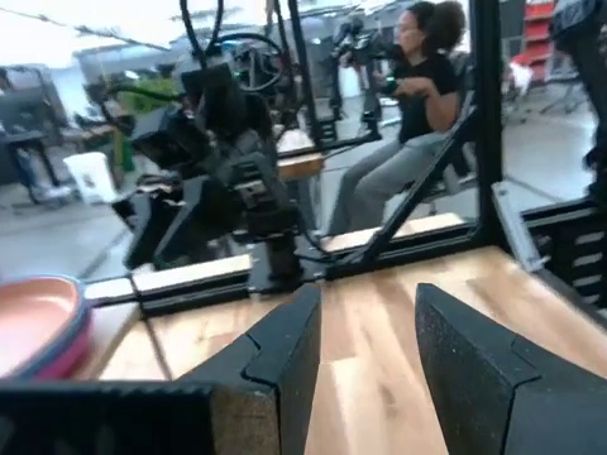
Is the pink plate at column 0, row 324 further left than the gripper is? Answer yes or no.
yes
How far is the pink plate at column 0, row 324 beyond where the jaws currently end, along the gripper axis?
8.3 in
